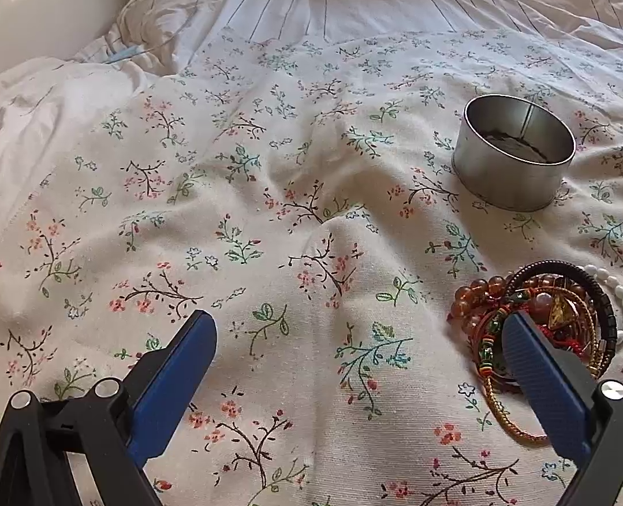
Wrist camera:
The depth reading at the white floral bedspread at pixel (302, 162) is 316 millimetres.
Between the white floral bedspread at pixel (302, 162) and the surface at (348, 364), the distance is 202 millimetres.
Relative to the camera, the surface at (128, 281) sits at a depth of 213 millimetres.
